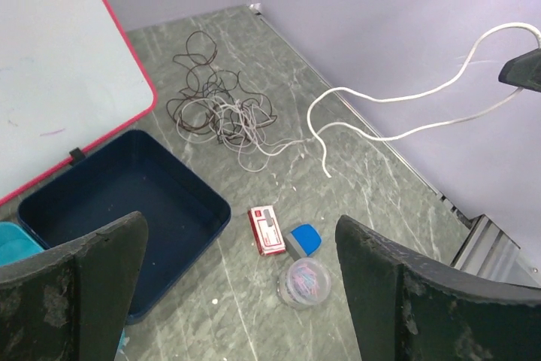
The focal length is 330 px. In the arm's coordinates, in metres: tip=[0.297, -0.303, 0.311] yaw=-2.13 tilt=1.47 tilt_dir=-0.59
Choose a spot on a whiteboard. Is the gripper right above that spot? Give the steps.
Whiteboard: pixel (44, 86)
Where the gripper would land: (170, 326)
Gap right in the picture ≈ -0.198 m
Gap up in the picture ≈ 0.241 m
Picture right, in the arm's axes = (cos(yaw), sin(yaw)) = (cos(-2.13), sin(-2.13)) = (-0.531, -0.848)
Picture up, in the arm's axes = (-sin(yaw), cos(yaw)) = (0.848, -0.531)
Move = gap right · picture right + gap up · picture up = -0.198 · (-0.531, -0.848) + 0.241 · (0.848, -0.531) = (0.310, 0.040) m
Target = tip + move = (0.297, -0.303) + (0.310, 0.040) = (0.607, -0.263) m
Length of the move = √(0.310² + 0.040²) = 0.313 m
Lined up (within 0.02 m)? 0.313 ≥ 0.02, so no
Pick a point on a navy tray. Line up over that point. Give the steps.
Navy tray: pixel (131, 178)
Where the gripper would land: (170, 326)
Gap right in the picture ≈ -0.084 m
Gap up in the picture ≈ 0.189 m
Picture right, in the arm's axes = (cos(yaw), sin(yaw)) = (cos(-2.13), sin(-2.13)) = (-0.531, -0.848)
Picture up, in the arm's axes = (-sin(yaw), cos(yaw)) = (0.848, -0.531)
Move = gap right · picture right + gap up · picture up = -0.084 · (-0.531, -0.848) + 0.189 · (0.848, -0.531) = (0.205, -0.029) m
Target = tip + move = (0.297, -0.303) + (0.205, -0.029) = (0.502, -0.332) m
Length of the move = √(0.205² + (-0.029)²) = 0.207 m
Lined up already (within 0.02 m)? 0.207 ≥ 0.02, so no
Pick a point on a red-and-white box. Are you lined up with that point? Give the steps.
Red-and-white box: pixel (270, 244)
Where the gripper would land: (170, 326)
Gap right in the picture ≈ 0.124 m
Gap up in the picture ≈ 0.115 m
Picture right, in the arm's axes = (cos(yaw), sin(yaw)) = (cos(-2.13), sin(-2.13)) = (-0.531, -0.848)
Picture up, in the arm's axes = (-sin(yaw), cos(yaw)) = (0.848, -0.531)
Move = gap right · picture right + gap up · picture up = 0.124 · (-0.531, -0.848) + 0.115 · (0.848, -0.531) = (0.032, -0.166) m
Target = tip + move = (0.297, -0.303) + (0.032, -0.166) = (0.329, -0.469) m
Length of the move = √(0.032² + (-0.166)²) = 0.169 m
Lined up (within 0.02 m)? 0.169 ≥ 0.02, so no
